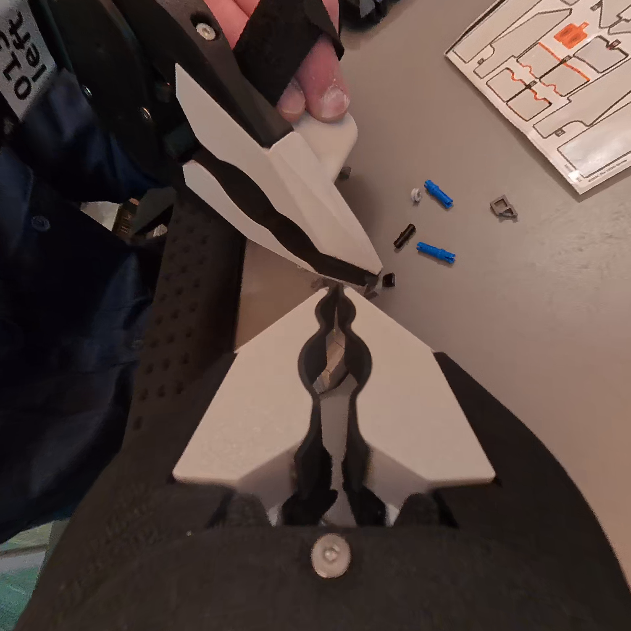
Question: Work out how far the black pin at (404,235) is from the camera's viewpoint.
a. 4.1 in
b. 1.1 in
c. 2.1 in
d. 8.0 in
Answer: d.

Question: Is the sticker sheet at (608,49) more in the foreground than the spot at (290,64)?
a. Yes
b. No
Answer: b.

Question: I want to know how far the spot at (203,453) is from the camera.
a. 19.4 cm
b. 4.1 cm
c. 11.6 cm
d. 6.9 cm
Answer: d.

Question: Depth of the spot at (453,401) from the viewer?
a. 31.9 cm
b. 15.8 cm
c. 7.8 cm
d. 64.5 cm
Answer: c.

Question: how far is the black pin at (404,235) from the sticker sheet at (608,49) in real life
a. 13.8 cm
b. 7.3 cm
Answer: a.

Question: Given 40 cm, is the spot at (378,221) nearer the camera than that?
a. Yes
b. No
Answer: a.

